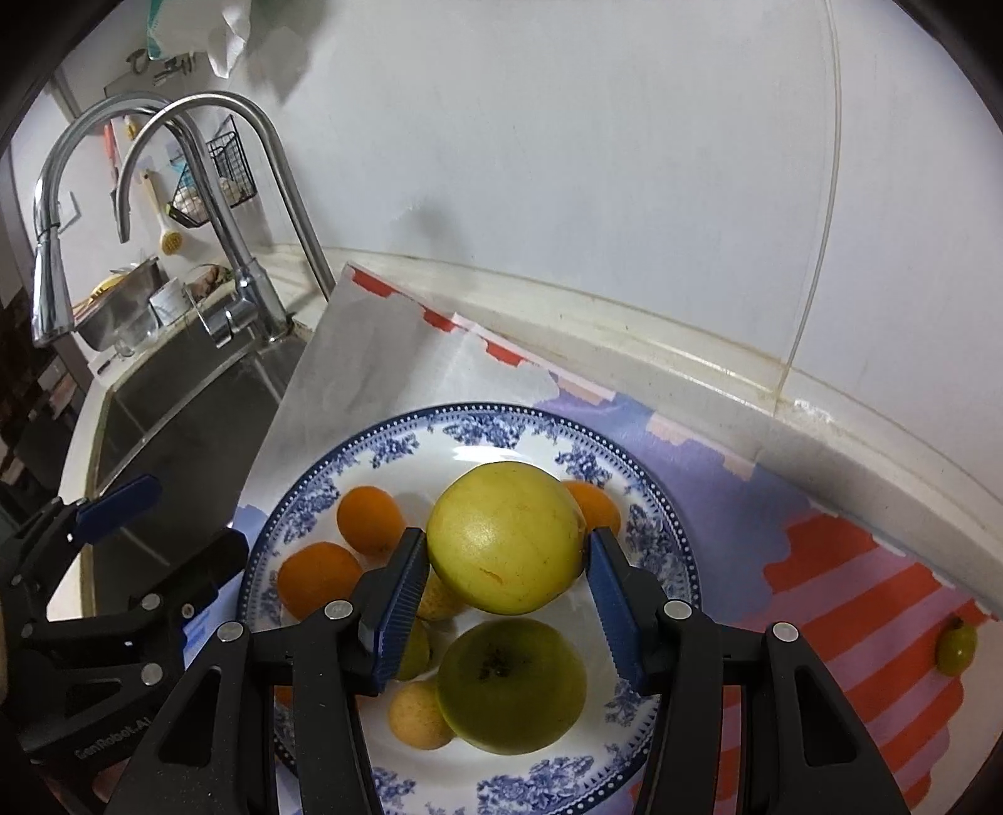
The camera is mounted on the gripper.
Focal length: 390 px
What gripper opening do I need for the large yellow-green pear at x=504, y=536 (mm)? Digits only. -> 47
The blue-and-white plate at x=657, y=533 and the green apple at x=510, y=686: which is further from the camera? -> blue-and-white plate
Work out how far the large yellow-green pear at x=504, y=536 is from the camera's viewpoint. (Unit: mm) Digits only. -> 100
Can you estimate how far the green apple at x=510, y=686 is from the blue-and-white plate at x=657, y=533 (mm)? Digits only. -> 92
